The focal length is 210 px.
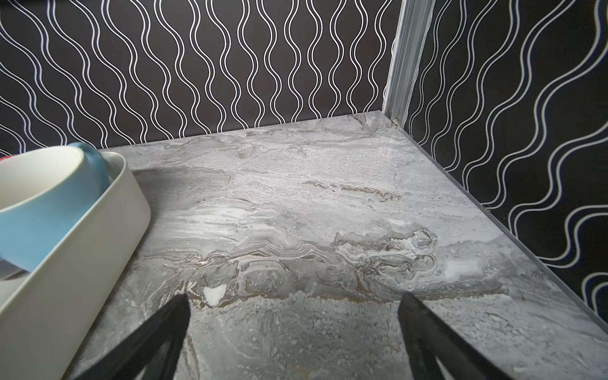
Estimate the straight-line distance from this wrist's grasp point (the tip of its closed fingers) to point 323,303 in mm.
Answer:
102

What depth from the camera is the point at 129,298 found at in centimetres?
20.0

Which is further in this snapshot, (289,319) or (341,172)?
(341,172)

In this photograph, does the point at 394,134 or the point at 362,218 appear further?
the point at 394,134

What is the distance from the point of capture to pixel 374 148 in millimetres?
345

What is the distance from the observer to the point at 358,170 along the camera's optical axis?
308 mm

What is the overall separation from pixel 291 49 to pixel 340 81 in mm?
116

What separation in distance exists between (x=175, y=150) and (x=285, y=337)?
35.1 centimetres

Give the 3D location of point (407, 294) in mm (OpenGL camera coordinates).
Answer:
(48, -44, -90)

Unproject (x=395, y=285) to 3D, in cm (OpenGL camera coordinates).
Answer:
(9.0, -8.3, -18.8)

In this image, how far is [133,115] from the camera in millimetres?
429

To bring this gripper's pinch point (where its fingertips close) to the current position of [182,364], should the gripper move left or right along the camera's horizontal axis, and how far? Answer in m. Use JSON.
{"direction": "left", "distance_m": 0.083}

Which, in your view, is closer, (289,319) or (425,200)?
(289,319)

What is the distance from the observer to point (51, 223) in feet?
0.51

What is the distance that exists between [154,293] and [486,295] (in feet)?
0.96

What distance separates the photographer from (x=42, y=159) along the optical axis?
192mm

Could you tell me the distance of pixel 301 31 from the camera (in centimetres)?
38.0

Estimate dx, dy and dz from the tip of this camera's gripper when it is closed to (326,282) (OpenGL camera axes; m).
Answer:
(0.032, -0.033, -0.101)

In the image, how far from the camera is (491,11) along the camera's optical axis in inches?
10.10

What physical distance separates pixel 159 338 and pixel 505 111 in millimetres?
376

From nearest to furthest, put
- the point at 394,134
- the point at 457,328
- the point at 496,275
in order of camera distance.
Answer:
the point at 457,328
the point at 496,275
the point at 394,134

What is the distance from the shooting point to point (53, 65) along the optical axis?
1.207 feet

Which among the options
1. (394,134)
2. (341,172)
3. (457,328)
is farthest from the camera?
(394,134)

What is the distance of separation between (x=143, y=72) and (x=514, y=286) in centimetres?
57.6

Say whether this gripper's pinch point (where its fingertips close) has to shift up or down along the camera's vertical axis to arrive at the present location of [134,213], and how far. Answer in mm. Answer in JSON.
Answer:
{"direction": "up", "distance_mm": 22}

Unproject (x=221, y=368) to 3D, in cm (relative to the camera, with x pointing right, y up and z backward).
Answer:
(-5.3, -12.7, -15.6)

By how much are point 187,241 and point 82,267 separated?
8.7 centimetres
